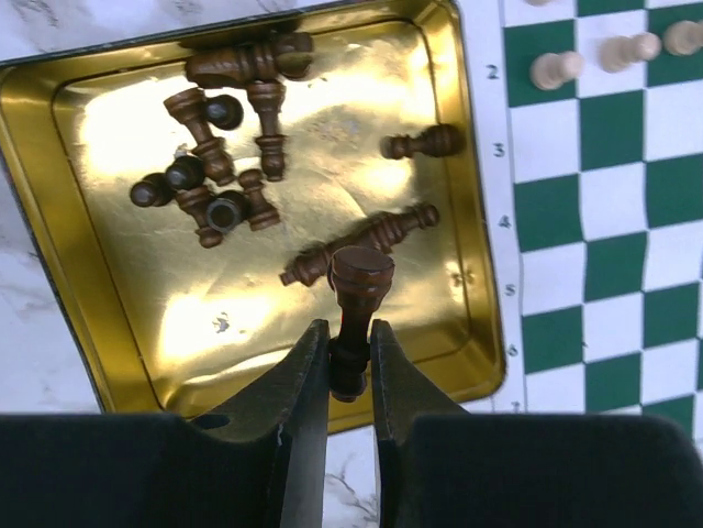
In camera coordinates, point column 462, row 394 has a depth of 8.4 in.
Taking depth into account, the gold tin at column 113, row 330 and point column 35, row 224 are 2.4 in apart.
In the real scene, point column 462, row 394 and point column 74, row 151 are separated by 8.1 in, point to point.
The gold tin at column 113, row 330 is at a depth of 8.6 in.
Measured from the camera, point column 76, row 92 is 8.4 in away.
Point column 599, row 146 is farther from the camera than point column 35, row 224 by 2.5 in.
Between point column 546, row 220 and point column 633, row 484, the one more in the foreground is point column 633, row 484.
